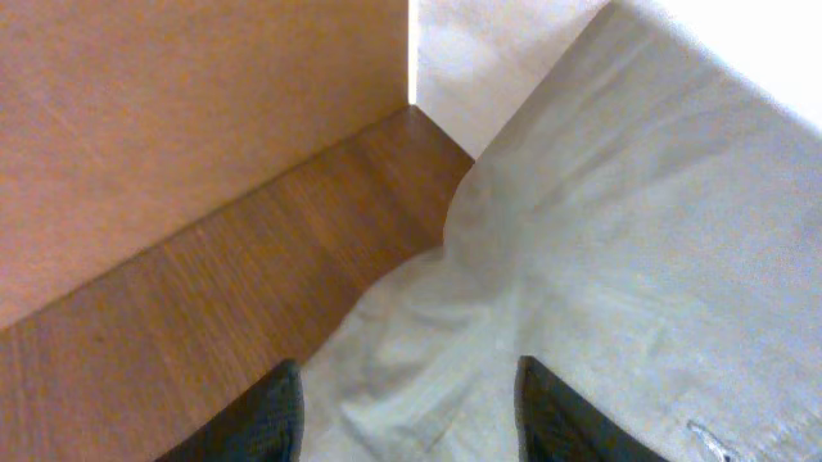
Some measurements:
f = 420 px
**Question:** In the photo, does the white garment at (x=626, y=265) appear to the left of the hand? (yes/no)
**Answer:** no

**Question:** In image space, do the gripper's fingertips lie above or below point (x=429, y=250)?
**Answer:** below

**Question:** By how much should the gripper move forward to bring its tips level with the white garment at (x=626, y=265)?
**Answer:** about 16cm

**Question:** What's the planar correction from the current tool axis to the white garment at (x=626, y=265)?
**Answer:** 14cm right, 6cm down

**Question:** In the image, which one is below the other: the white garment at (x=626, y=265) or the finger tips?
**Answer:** the finger tips

